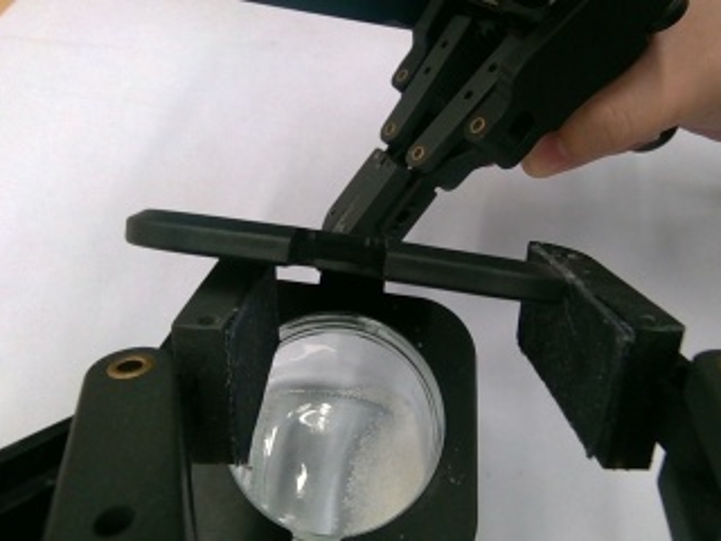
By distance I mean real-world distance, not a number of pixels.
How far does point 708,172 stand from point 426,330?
265 millimetres

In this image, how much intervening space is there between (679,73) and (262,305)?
5.68 inches

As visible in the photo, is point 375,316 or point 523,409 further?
point 523,409

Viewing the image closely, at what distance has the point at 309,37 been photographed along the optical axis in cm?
33.1

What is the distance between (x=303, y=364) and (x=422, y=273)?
4.6 centimetres

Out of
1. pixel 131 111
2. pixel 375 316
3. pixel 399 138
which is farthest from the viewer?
pixel 131 111

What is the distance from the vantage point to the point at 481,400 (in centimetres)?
21.4

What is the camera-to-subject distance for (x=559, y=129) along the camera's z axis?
0.16 metres

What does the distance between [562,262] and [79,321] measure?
0.682 feet

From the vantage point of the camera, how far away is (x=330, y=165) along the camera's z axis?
0.28 m

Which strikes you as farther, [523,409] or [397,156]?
[523,409]

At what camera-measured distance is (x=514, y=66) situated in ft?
0.46

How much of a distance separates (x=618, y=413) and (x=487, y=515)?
13.7 cm

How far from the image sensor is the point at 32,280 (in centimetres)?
22.6

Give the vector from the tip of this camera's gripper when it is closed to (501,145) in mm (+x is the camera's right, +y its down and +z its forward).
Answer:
(34, -40, 36)

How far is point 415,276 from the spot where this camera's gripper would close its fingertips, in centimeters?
2.6

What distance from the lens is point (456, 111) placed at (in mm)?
153

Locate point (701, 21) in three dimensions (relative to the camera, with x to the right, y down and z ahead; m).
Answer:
(0.101, -0.074, 0.146)

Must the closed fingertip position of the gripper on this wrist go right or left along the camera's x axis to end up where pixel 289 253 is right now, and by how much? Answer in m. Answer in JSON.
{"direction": "left", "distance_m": 0.020}

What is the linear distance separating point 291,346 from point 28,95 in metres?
0.27

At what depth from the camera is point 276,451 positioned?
10.4 cm

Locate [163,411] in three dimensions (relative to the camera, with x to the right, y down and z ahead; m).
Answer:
(-0.025, 0.018, 0.062)

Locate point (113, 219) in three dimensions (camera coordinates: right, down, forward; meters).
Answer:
(-0.126, -0.026, 0.246)

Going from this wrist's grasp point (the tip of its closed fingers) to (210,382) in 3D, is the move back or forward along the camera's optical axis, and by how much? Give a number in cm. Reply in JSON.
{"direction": "back", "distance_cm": 3.6}

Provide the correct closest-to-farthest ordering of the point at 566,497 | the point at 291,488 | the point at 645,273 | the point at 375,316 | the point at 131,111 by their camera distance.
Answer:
1. the point at 291,488
2. the point at 375,316
3. the point at 566,497
4. the point at 645,273
5. the point at 131,111

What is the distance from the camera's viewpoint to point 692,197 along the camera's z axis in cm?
28.5

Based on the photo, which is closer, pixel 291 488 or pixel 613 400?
pixel 613 400
